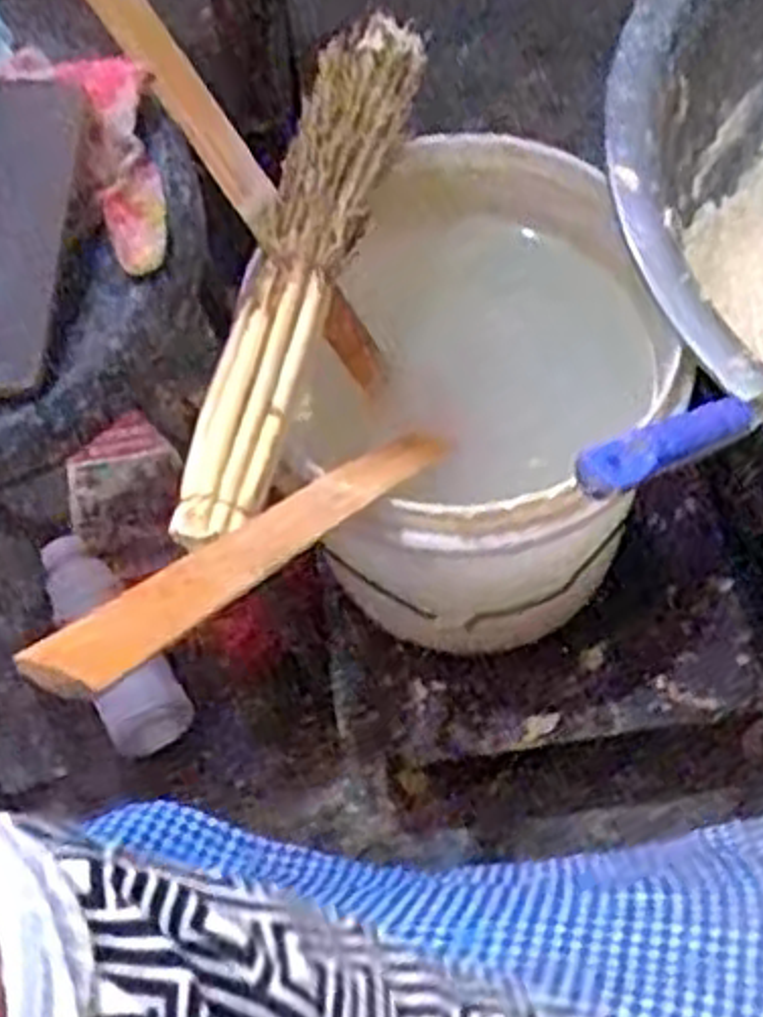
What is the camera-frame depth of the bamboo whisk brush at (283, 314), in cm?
61.8
